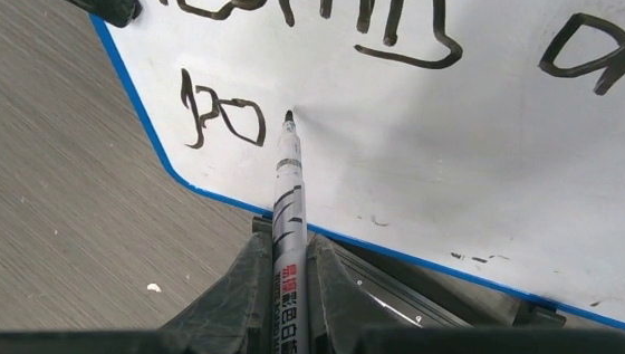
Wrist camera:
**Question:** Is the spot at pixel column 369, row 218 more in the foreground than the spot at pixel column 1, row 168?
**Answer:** Yep.

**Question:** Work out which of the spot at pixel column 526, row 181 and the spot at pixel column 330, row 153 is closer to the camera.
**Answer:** The spot at pixel column 526, row 181.

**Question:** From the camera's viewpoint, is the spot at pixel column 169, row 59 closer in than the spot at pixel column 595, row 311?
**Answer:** Yep.

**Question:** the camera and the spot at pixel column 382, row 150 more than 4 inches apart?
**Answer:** Yep.

